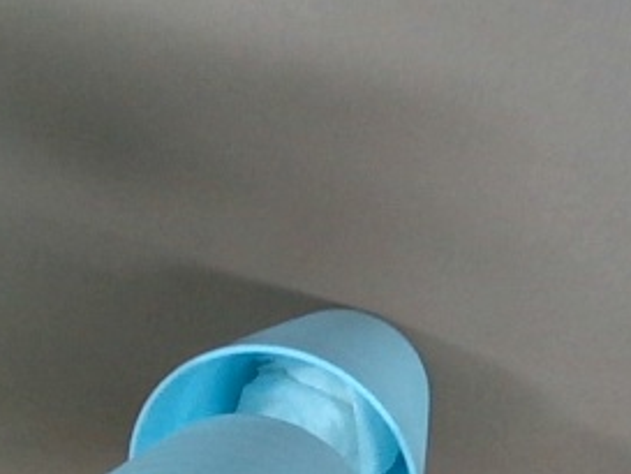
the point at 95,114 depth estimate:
12.0 inches
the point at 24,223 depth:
12.6 inches
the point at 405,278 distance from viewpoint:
11.4 inches
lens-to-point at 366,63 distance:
11.2 inches
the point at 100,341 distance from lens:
12.5 inches
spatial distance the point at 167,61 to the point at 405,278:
4.0 inches
